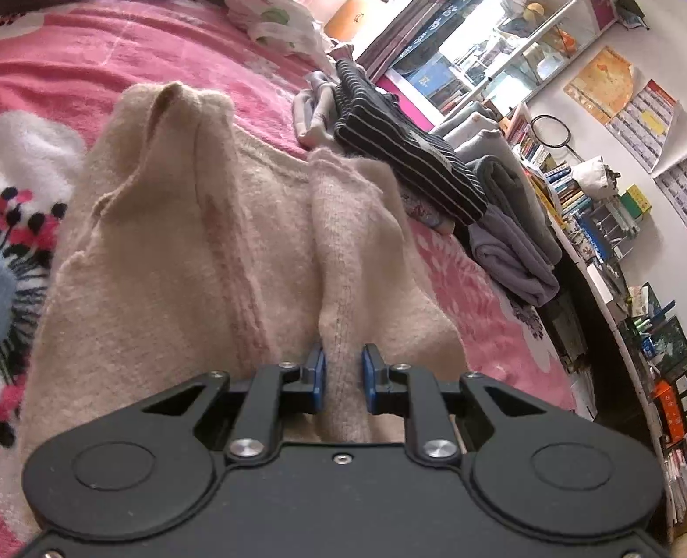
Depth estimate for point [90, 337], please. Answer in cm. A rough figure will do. about 9cm
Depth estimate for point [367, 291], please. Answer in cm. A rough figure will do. about 18cm
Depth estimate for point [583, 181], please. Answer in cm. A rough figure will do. about 114cm
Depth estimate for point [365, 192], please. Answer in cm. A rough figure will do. about 22cm
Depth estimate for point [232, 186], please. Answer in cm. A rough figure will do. about 13cm
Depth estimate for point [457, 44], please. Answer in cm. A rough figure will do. about 152cm
